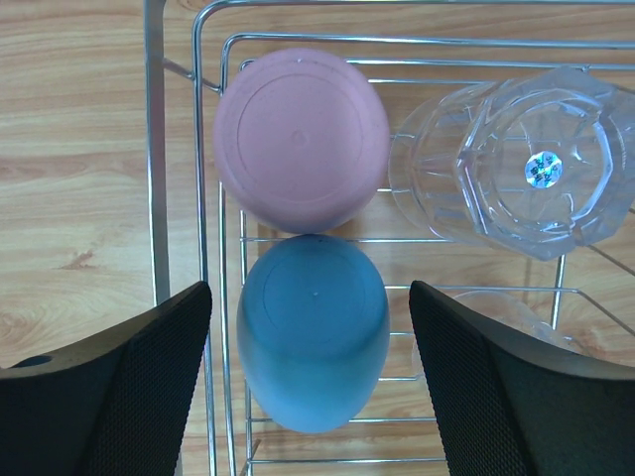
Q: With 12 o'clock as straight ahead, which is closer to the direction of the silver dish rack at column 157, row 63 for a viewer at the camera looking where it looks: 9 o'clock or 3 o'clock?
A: 9 o'clock
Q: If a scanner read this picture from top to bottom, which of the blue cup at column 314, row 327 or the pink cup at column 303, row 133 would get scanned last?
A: the blue cup
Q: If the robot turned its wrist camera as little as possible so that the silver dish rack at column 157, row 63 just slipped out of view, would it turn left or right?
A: right
